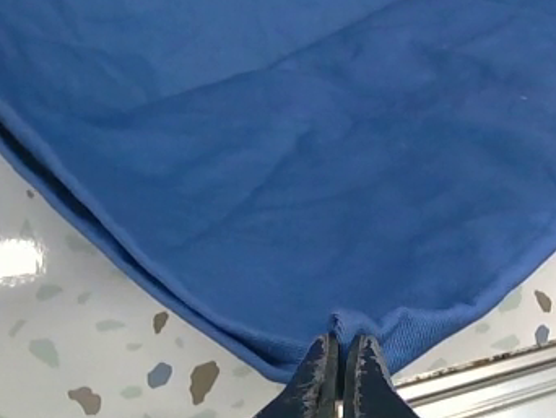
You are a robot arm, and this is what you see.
| distance from pixel 121,140 to pixel 329,117 (cm) | 13.2 |
| depth to pixel 49,210 (cm) | 39.7 |
| pixel 426,95 depth (cm) | 43.8 |
| pixel 210,69 camera distance (cm) | 43.6 |
| estimated depth of pixel 121,140 (cm) | 40.1 |
| line length pixel 426,95 to pixel 210,69 (cm) | 14.8 |
